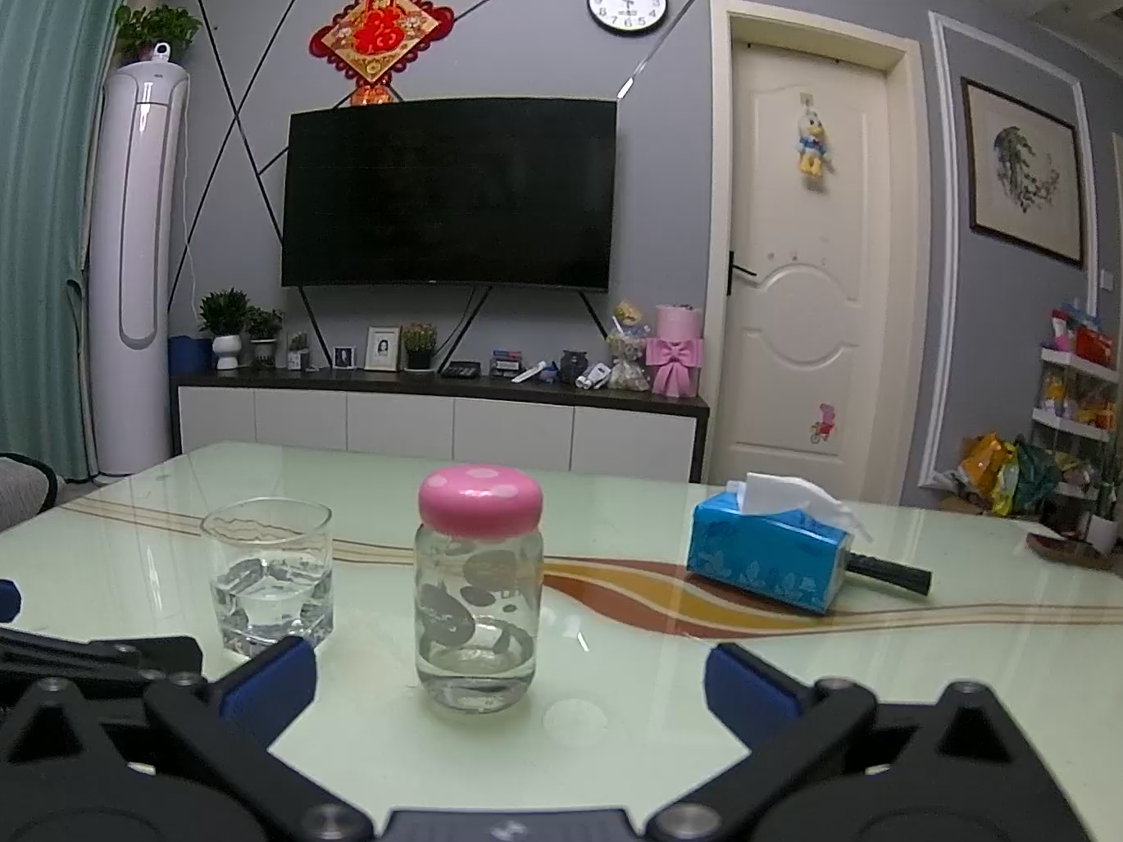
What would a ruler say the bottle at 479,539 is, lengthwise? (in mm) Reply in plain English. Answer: Looks like 135 mm.
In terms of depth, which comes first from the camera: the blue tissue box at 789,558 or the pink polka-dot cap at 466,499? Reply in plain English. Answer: the pink polka-dot cap
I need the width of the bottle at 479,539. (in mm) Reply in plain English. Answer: Around 66 mm across.
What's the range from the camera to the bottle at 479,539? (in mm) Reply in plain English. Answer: Maybe 291 mm.
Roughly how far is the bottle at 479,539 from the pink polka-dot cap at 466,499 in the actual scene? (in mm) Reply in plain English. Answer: 21 mm or so.
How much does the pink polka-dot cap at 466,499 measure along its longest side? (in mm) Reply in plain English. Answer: It measures roughly 62 mm.
